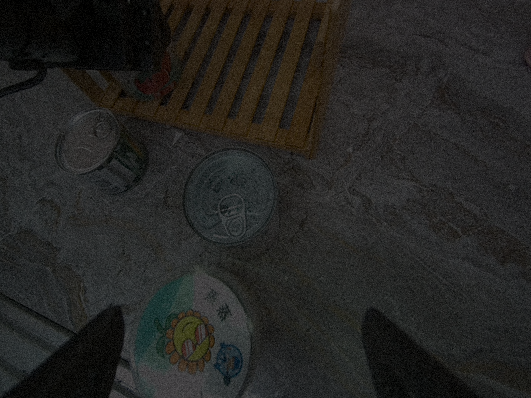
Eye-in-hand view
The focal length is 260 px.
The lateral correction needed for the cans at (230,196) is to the left.
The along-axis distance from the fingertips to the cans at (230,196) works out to 11 cm.
